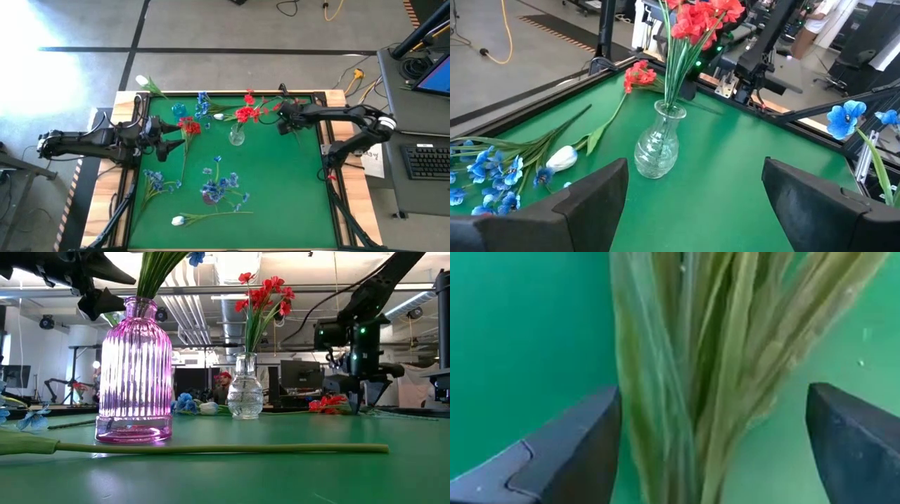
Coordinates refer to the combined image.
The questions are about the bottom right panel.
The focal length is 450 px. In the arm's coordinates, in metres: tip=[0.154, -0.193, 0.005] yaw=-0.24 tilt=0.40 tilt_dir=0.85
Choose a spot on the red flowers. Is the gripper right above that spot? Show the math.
Red flowers: at (713, 362)
Where the gripper would land: (726, 406)
Gap right in the image ≈ -0.004 m
Gap up in the image ≈ 0.011 m
Image right, in the arm's axes = (cos(yaw), sin(yaw)) = (cos(-0.24), sin(-0.24)) = (0.971, -0.238)
Image up, in the arm's axes = (-sin(yaw), cos(yaw)) = (0.238, 0.971)
Move = gap right · image right + gap up · image up = -0.004 · (0.971, -0.238) + 0.011 · (0.238, 0.971) = (-0.001, 0.012) m
Goal = tip + move = (0.154, -0.193) + (-0.001, 0.012) = (0.153, -0.181) m
Length of the move = √((-0.001)² + 0.012²) = 0.012 m
Lined up (within 0.02 m)? 0.012 < 0.02, so yes
